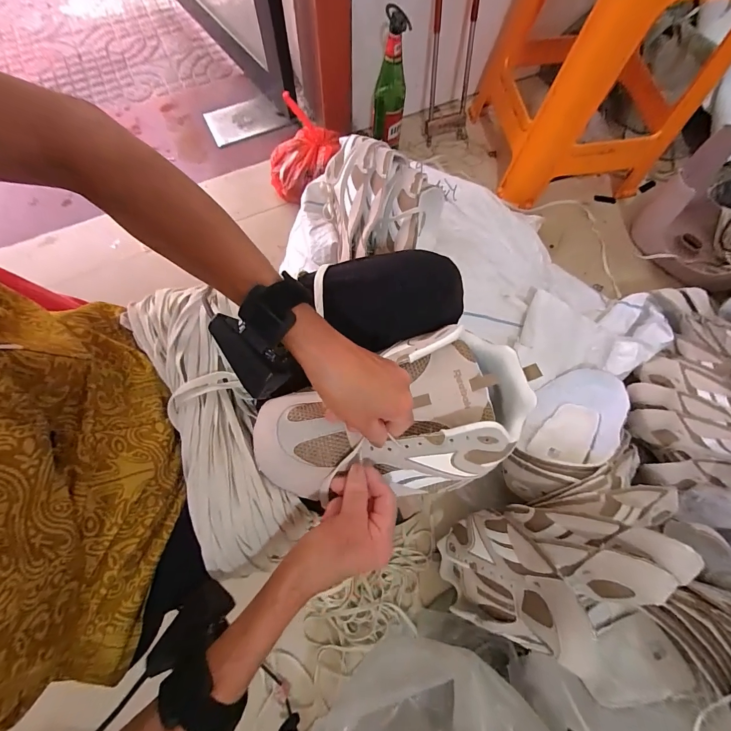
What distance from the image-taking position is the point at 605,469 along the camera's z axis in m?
0.552

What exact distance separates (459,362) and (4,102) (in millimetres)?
346

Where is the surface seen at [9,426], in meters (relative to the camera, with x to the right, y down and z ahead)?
(-0.209, 0.036, 0.207)

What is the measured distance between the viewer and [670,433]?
0.633 meters

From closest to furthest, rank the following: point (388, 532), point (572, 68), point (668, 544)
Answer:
point (388, 532)
point (668, 544)
point (572, 68)

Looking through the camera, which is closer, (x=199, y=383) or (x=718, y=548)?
(x=199, y=383)

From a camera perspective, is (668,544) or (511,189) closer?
(668,544)

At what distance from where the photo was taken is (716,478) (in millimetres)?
591

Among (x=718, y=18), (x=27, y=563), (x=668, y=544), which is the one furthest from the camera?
(x=718, y=18)

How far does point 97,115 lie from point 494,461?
0.393 m

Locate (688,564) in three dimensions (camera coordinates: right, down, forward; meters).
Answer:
(0.404, 0.250, 0.441)

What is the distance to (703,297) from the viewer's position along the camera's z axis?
2.207 ft

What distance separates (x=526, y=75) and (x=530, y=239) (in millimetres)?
547

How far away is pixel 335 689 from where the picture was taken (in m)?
0.583

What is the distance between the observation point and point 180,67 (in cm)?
96.4

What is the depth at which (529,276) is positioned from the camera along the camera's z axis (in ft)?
2.383

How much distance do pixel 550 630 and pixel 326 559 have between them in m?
0.356

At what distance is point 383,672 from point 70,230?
1.021 meters

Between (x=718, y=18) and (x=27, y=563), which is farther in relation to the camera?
(x=718, y=18)

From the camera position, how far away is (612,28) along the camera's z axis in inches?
23.51

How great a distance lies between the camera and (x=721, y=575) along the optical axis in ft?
1.858

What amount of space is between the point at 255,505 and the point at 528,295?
65.4 cm

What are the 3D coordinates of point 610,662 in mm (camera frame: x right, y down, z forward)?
(367, 446, 530)
